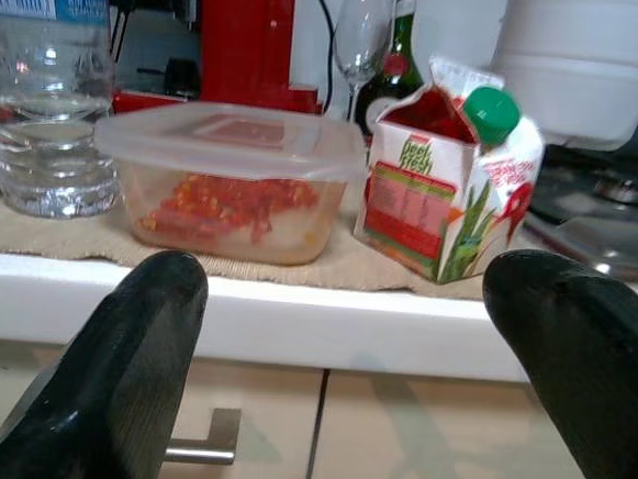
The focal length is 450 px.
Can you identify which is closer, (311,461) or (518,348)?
(518,348)

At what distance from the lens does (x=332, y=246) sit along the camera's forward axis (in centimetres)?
24.3

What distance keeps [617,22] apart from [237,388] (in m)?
0.517

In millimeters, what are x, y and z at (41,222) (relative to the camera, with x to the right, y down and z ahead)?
(-147, -9, 230)

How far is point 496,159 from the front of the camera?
0.206 m

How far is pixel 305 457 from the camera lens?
244mm

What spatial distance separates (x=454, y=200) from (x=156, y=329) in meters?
0.164

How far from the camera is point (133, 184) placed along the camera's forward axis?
7.83 inches

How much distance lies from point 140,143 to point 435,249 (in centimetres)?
14.7

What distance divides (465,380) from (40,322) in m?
0.197

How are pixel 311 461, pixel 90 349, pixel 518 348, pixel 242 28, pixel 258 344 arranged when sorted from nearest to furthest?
pixel 90 349, pixel 518 348, pixel 258 344, pixel 311 461, pixel 242 28

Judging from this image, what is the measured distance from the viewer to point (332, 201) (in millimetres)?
205

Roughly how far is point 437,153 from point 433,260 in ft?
0.170

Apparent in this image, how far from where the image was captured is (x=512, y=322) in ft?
0.303

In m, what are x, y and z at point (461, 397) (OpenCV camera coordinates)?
(0.072, 0.080, 0.225)

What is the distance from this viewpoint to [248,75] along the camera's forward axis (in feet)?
1.638

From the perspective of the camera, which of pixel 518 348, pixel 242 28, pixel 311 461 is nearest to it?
pixel 518 348

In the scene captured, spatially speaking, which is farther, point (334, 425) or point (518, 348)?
point (334, 425)

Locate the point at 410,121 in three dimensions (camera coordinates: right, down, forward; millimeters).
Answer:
(47, -61, 226)

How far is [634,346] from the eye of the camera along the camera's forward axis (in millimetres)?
62

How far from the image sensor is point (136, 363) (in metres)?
0.063

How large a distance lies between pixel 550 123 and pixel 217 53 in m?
0.387
